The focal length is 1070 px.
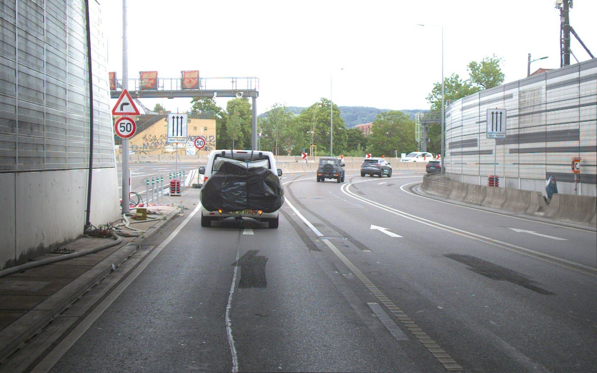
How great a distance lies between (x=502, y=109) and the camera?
4482 cm

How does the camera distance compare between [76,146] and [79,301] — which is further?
[76,146]

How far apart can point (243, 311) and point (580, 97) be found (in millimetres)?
27888

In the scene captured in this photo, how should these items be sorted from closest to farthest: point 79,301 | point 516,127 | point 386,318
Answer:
point 386,318
point 79,301
point 516,127

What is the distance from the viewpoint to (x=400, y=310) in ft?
36.9

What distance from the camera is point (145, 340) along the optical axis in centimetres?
934

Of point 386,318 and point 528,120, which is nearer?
point 386,318

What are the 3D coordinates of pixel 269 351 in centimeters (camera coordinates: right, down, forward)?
(-23, 139, 887)

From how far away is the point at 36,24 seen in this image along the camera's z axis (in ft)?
51.1

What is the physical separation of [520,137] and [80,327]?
37.1 m

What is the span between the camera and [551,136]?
132 ft

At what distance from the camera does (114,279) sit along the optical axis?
46.2 feet

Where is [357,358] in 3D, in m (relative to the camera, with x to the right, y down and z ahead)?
(0.50, 1.43, 8.70)

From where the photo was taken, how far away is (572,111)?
123 ft

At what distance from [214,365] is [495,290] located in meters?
5.97

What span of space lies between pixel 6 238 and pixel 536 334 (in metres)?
7.17

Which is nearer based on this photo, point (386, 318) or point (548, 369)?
point (548, 369)

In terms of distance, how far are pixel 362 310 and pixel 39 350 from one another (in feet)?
12.3

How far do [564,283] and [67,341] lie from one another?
24.2 feet

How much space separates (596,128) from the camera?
3495 centimetres

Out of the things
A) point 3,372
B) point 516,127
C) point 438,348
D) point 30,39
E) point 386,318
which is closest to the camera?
point 3,372

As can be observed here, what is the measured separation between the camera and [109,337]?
9.50 m

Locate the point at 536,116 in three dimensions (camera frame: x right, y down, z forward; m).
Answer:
(9.52, -2.61, 42.23)
